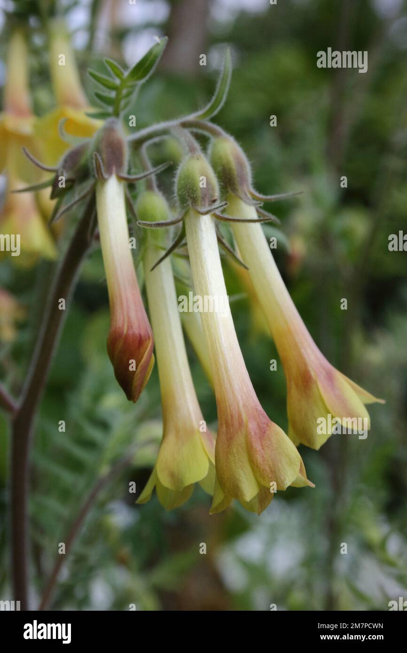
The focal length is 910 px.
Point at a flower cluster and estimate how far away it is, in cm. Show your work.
Pixel: (213, 333)
Endpoints: (108, 59), (269, 503)
Size in pixels = sqrt((269 - 108)^2 + (503 - 59)^2) = 472 px
Physical size ≈ 6.0 cm
Depth = focal length * physical size / size in pixels = 910 * 6.0 / 472 = 11.6 cm
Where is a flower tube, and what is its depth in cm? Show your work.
Pixel: (235, 392)
Endpoints: (188, 160), (261, 510)
Size in pixels = sqrt((261 - 188)^2 + (510 - 160)^2) = 358 px
Physical size ≈ 4.2 cm
Depth = focal length * physical size / size in pixels = 910 * 4.2 / 358 = 10.7 cm
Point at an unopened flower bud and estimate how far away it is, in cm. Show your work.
Pixel: (123, 294)
Endpoints: (110, 176), (137, 398)
Size in pixels = sqrt((137 - 110)^2 + (398 - 176)^2) = 224 px
Physical size ≈ 2.7 cm
Depth = focal length * physical size / size in pixels = 910 * 2.7 / 224 = 11.0 cm
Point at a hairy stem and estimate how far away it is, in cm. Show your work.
Pixel: (34, 400)
Endpoints: (21, 606), (90, 204)
Size in pixels = sqrt((90 - 21)^2 + (606 - 204)^2) = 408 px
Physical size ≈ 5.8 cm
Depth = focal length * physical size / size in pixels = 910 * 5.8 / 408 = 12.9 cm
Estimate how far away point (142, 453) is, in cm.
15.5
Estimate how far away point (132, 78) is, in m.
0.12
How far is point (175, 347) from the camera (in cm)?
12.1
